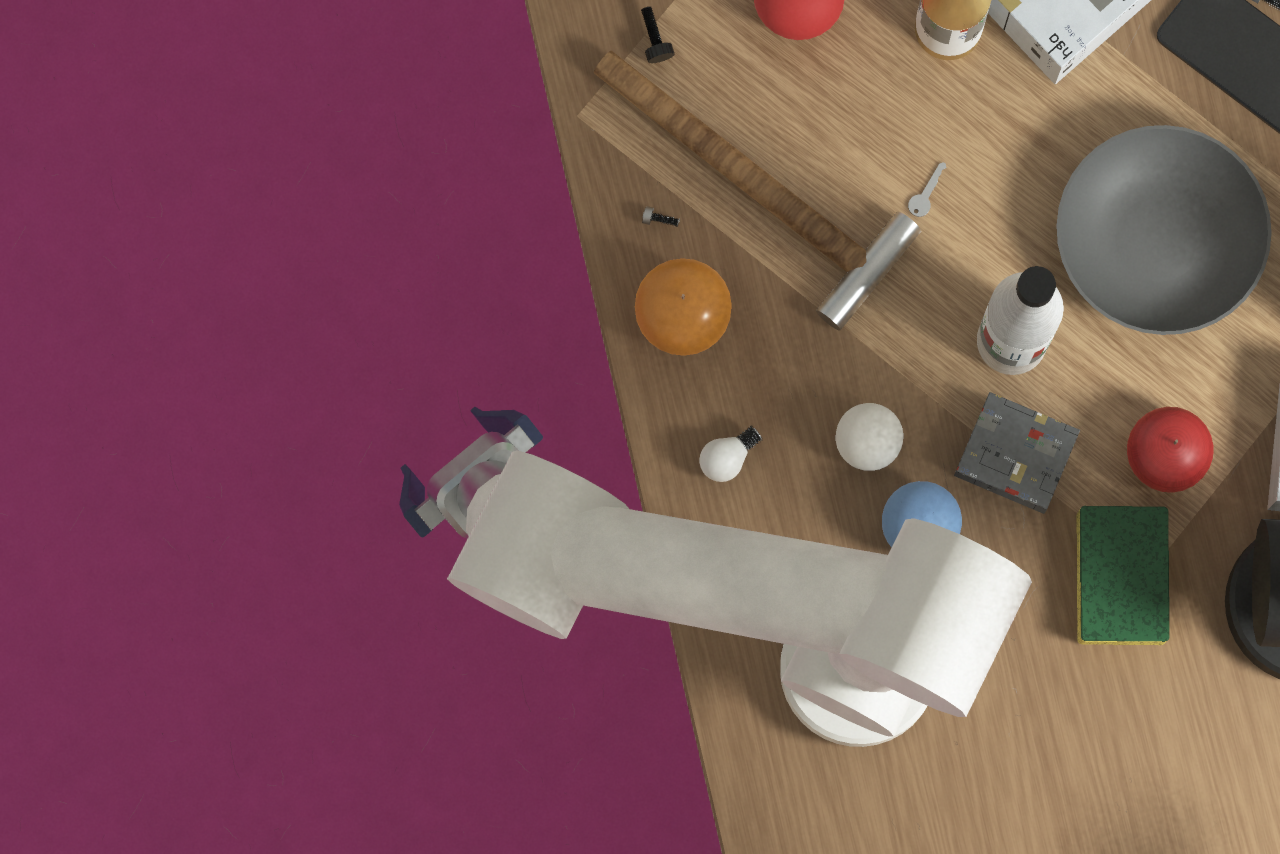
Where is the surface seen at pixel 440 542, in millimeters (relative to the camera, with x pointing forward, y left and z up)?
(4099, 210, -121)

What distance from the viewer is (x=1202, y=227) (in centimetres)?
331.8

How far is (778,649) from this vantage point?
326.5cm

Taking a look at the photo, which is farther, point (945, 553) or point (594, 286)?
point (594, 286)

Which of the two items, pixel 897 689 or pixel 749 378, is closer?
pixel 897 689

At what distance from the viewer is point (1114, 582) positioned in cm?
323.9

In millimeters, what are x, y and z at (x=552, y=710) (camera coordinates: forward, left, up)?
(4068, 91, -296)

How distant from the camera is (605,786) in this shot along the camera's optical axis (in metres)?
4.054

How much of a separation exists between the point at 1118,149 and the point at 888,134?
0.644 feet

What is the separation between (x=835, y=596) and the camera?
9.087 ft

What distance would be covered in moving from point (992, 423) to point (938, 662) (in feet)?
1.896

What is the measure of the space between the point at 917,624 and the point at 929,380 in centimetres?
60.8

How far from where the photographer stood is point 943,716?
3.255 metres

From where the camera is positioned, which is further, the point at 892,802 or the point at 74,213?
the point at 74,213

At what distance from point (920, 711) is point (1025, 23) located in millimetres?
588

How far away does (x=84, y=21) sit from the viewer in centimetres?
419.7

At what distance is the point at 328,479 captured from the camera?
13.488 feet
